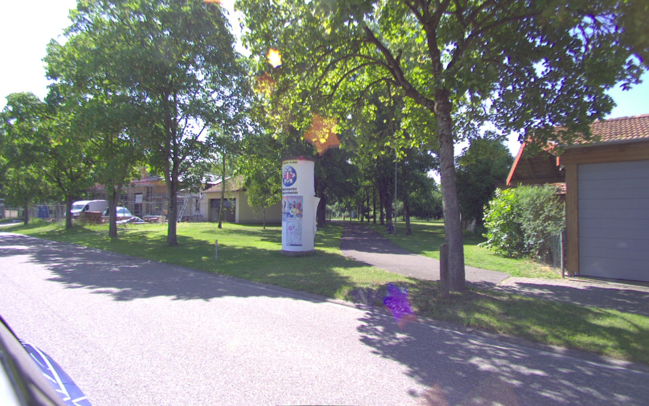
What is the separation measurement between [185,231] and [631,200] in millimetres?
23134

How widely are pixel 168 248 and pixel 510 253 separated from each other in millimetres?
13210

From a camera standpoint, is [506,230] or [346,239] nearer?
[506,230]

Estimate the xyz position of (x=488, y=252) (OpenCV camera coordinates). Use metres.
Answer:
(6.27, 1.83, 12.51)

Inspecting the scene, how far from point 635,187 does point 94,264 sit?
14.2m

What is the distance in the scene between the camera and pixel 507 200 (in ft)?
38.1

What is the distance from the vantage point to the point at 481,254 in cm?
1212

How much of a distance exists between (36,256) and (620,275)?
17.3 metres

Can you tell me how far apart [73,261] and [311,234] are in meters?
7.70

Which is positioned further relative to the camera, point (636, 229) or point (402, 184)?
point (402, 184)

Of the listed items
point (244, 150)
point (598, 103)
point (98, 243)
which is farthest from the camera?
point (98, 243)

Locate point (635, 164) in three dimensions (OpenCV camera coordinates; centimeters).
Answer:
(709, -82, 756)

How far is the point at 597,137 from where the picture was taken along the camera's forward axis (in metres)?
8.11

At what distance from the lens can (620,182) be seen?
25.4 ft

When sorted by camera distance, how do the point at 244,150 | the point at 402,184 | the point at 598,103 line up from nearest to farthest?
the point at 598,103 → the point at 244,150 → the point at 402,184

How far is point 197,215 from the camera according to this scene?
38.4 m

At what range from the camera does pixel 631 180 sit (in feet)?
25.0

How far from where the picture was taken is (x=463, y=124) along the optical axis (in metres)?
9.47

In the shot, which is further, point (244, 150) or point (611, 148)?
point (244, 150)

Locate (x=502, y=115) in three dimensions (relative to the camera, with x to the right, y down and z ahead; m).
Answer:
(4.51, -2.06, 8.30)

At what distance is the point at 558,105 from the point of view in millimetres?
6965

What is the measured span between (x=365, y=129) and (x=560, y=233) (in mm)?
5838

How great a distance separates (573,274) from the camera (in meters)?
8.22
